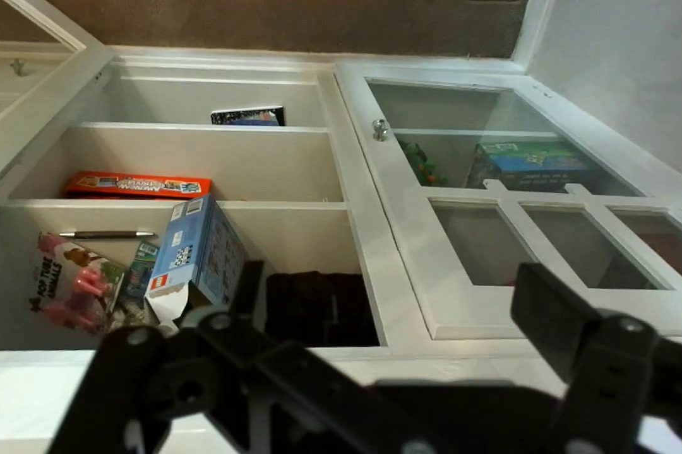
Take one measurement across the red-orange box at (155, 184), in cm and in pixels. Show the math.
Real size ~ 26.9 cm
Edge pixels: (68, 184), (210, 185)
Size in pixels = sqrt((210 - 68)**2 + (185 - 184)**2) = 142 px
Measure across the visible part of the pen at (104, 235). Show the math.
Real size ~ 14.2 cm
Edge pixels: (59, 235), (155, 235)
Size in pixels = 155 - 59 = 96 px
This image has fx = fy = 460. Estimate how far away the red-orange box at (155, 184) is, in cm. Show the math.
Distance from the camera = focal length * real size / size in pixels = 460 * 26.9 / 142 = 87.1 cm
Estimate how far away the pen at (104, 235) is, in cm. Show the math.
Distance from the camera = focal length * real size / size in pixels = 460 * 14.2 / 96 = 68.0 cm
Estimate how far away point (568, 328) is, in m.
0.128
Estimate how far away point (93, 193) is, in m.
0.886
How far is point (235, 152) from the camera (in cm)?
93.7
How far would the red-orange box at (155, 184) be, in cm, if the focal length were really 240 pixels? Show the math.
Distance from the camera = focal length * real size / size in pixels = 240 * 26.9 / 142 = 45.5 cm
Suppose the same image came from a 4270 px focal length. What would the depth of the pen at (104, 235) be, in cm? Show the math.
Distance from the camera = focal length * real size / size in pixels = 4270 * 14.2 / 96 = 631.6 cm
